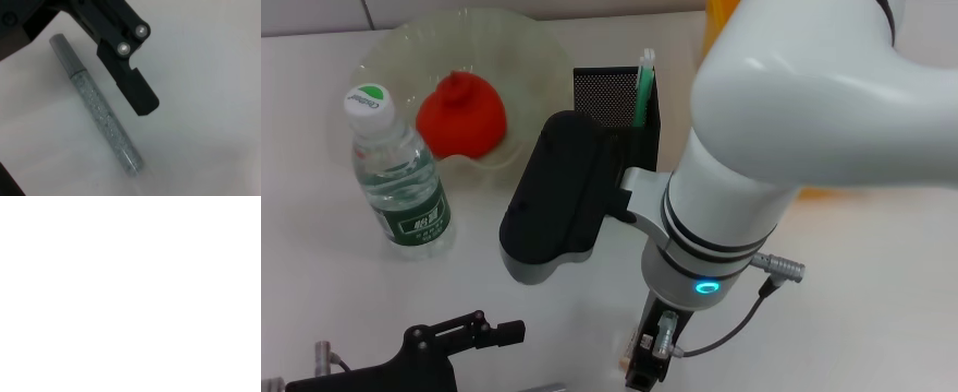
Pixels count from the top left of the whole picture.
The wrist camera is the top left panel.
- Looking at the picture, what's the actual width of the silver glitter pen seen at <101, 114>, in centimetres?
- 1.4 centimetres
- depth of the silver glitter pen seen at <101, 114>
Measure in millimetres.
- 191 millimetres
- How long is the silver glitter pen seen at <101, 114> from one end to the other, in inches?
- 4.4 inches
